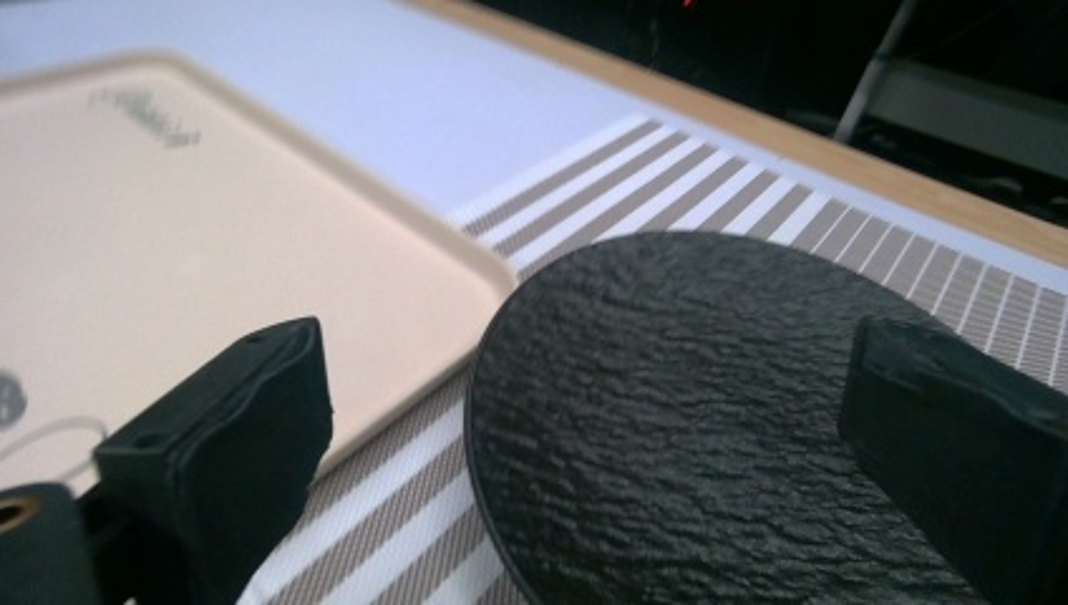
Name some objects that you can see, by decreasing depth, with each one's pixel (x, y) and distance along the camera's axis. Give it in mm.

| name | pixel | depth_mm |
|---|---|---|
| beige tray | [154, 215] | 280 |
| round black slate plate | [651, 417] | 204 |
| striped placemat | [396, 523] | 179 |

